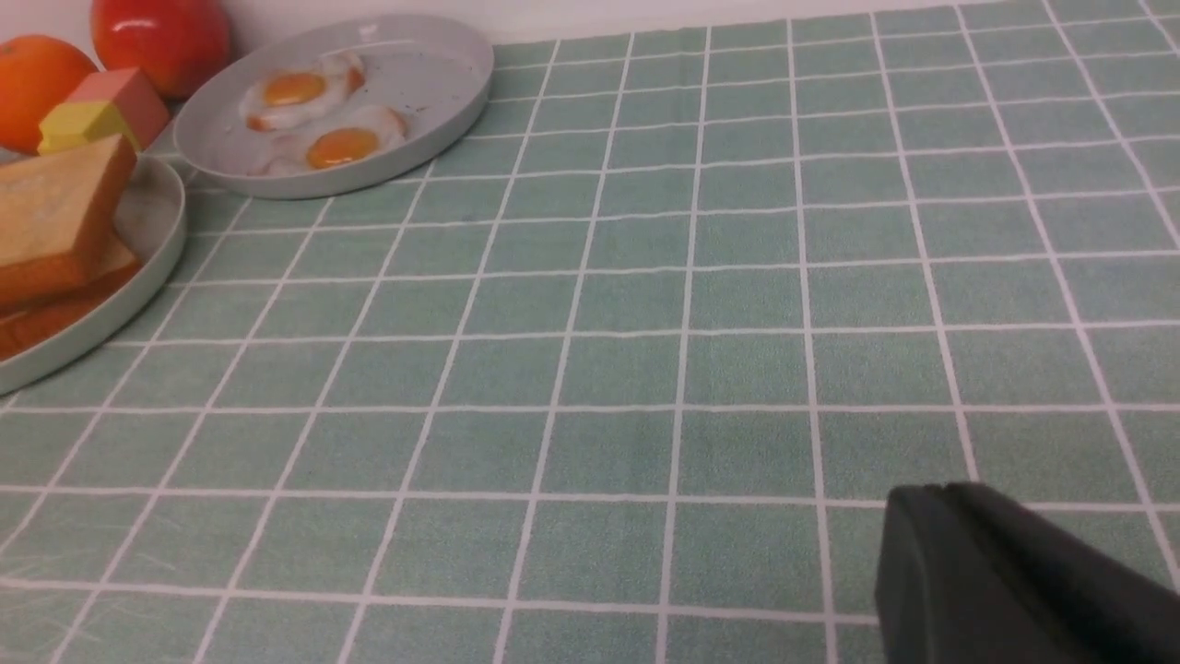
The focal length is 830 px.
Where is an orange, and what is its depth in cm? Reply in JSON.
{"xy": [47, 65], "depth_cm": 49.6}
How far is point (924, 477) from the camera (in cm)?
27.2
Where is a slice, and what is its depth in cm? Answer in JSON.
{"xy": [59, 187], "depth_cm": 39.8}
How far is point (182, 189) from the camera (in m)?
0.430
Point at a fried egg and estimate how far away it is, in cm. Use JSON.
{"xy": [297, 95], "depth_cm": 51.8}
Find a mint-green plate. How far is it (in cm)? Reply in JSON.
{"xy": [149, 215], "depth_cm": 44.1}
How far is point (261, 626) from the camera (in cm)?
26.7
